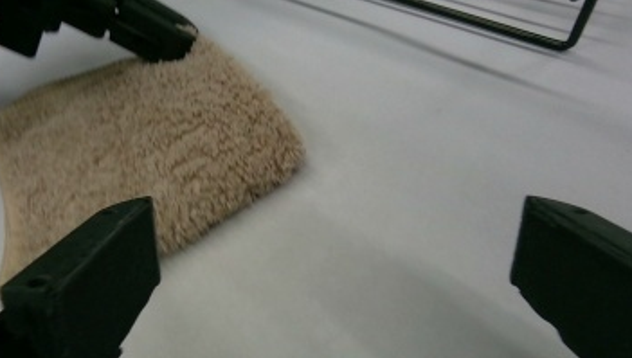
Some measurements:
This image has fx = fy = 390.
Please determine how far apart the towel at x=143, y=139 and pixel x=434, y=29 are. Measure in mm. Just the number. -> 156
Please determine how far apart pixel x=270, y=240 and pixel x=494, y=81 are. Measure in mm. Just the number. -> 122
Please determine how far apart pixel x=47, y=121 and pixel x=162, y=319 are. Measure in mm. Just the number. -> 128
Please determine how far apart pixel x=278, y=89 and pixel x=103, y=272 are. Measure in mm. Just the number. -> 147
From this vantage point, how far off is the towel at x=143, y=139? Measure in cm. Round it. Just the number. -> 18
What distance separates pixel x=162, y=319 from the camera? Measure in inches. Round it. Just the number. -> 6
